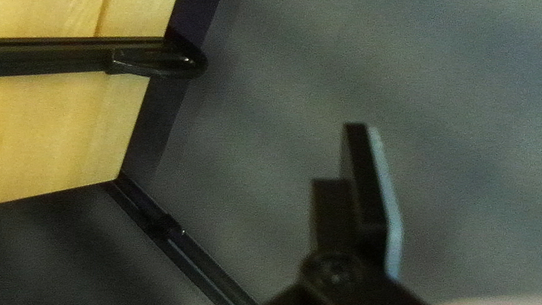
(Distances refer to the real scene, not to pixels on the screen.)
> How far from the spot at pixel (23, 110) is the spot at pixel (278, 174)?
~11.2 in
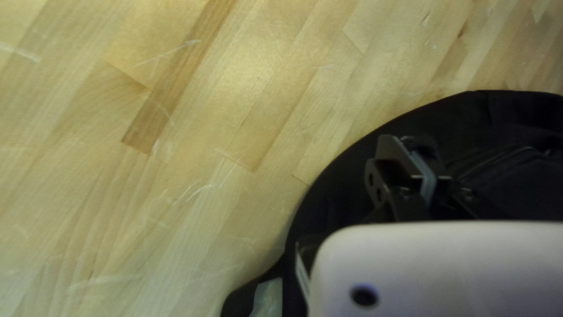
> How far from the spot at pixel (104, 131) is the backpack at pixel (346, 187)?
~6.7 in
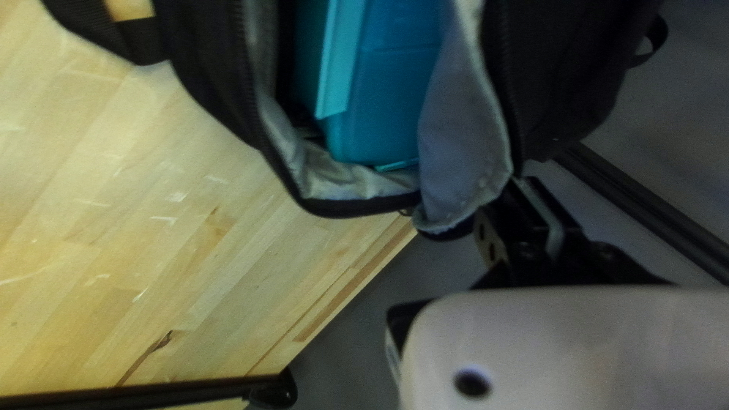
> How far from the spot at pixel (305, 358) is the spot at pixel (412, 312)?
~29.3 in
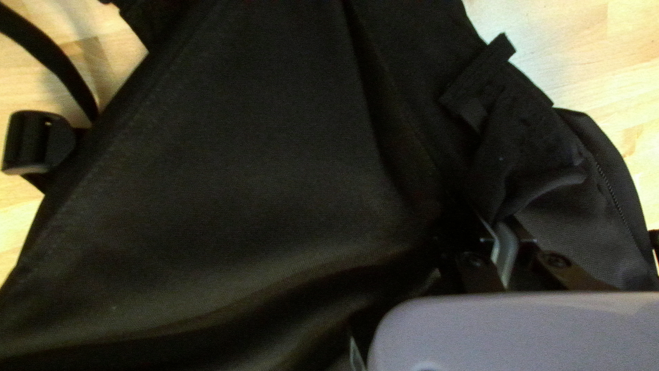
> How far from the backpack at pixel (261, 172) is the spot at pixel (193, 86)?
~2.3 in
